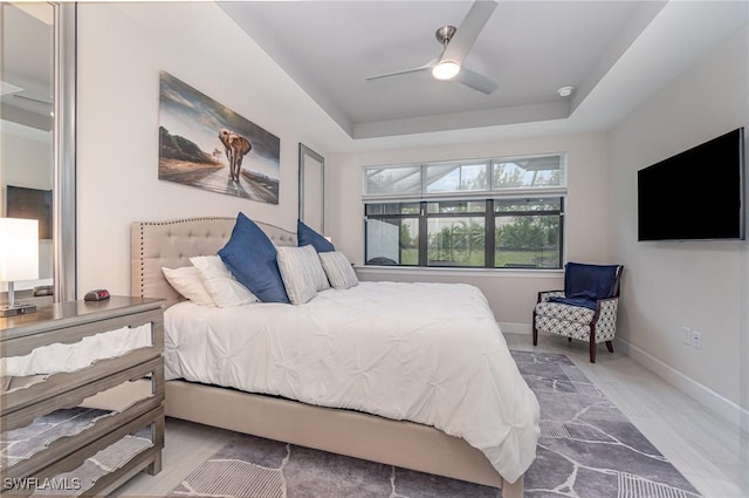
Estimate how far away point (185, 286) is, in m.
2.070
